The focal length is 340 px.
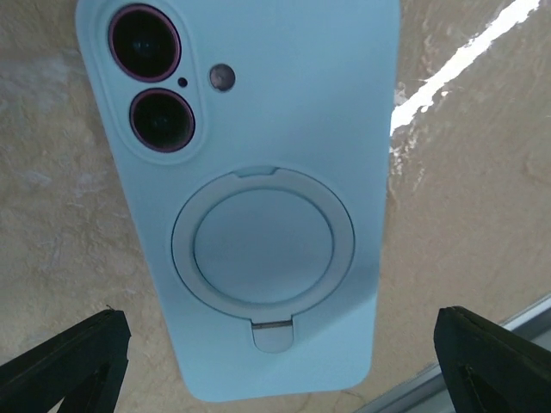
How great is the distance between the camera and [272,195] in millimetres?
97

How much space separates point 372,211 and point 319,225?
0.016 meters

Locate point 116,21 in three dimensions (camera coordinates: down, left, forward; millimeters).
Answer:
(-41, 35, 73)

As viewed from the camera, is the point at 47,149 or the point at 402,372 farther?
the point at 402,372

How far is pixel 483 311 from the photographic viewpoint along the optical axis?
0.139 meters

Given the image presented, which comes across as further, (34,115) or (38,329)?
(38,329)

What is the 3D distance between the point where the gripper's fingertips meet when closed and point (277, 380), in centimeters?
5.3

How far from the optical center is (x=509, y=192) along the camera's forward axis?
11.2 centimetres

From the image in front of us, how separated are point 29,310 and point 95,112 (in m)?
0.084

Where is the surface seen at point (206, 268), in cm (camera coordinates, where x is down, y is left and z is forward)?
(2.0, 2.3, 10.9)

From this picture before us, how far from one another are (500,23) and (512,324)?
122 mm

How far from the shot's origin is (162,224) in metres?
0.099

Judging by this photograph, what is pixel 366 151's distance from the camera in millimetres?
92

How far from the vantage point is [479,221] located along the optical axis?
0.385 feet

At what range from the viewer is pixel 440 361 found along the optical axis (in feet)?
0.305

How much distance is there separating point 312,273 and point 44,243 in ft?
0.296

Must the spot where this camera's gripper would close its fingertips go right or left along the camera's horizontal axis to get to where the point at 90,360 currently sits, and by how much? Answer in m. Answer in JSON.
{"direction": "left", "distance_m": 0.044}

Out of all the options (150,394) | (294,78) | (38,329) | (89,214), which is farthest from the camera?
(150,394)

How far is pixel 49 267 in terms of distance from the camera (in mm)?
116

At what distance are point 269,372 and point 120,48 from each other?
0.396 ft

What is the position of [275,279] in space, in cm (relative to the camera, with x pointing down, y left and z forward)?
(2.4, 0.0, 11.2)

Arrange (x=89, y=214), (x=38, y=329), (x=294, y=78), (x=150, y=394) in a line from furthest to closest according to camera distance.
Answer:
(x=150, y=394) > (x=38, y=329) > (x=89, y=214) > (x=294, y=78)

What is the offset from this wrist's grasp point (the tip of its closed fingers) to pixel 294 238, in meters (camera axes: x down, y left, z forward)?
(-0.024, -0.004, 0.009)

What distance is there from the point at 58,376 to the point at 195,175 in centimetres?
5.4

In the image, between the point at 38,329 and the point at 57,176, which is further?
the point at 38,329

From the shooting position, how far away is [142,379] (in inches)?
5.73

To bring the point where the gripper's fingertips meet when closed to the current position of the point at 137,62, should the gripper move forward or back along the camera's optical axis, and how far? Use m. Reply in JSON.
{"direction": "back", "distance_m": 0.018}
